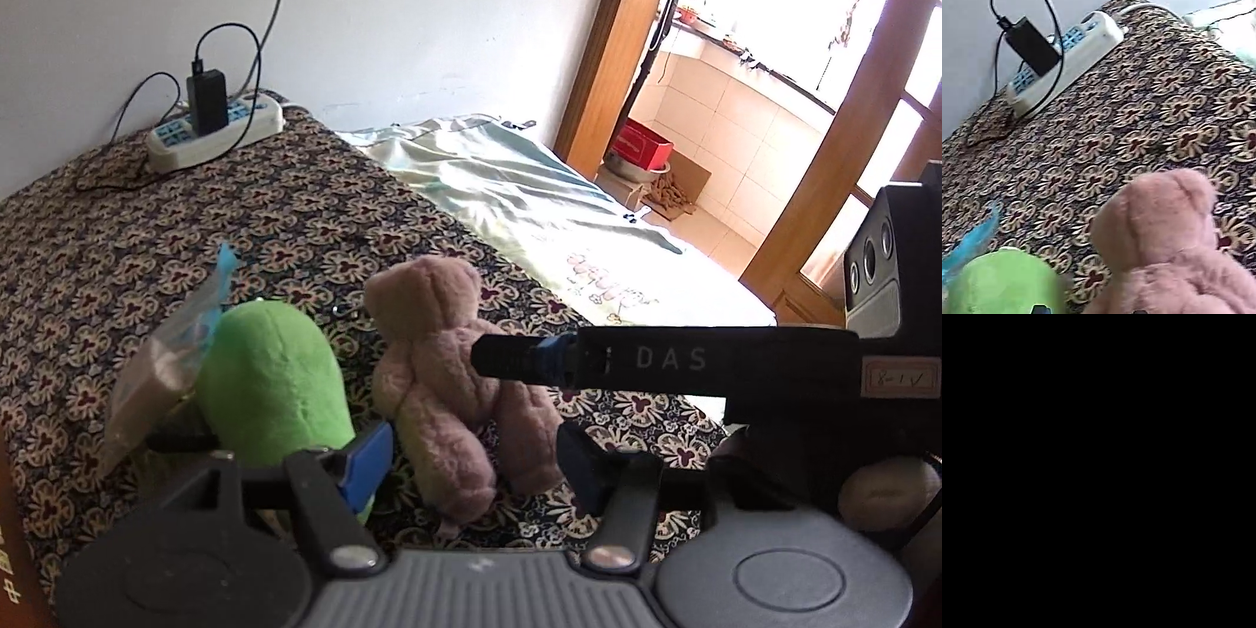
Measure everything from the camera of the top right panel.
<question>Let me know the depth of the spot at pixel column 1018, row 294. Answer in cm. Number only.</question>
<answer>23.3</answer>
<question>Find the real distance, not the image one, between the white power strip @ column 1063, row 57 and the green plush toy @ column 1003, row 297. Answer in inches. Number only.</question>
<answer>14.3</answer>
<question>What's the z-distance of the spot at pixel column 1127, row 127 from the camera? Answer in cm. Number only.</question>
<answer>39.8</answer>
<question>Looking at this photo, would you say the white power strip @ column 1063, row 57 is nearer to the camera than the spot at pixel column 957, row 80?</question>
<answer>yes</answer>
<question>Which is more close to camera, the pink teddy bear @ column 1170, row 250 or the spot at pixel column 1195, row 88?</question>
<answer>pink teddy bear @ column 1170, row 250</answer>
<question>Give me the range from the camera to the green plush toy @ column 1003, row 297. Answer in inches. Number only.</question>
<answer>9.0</answer>
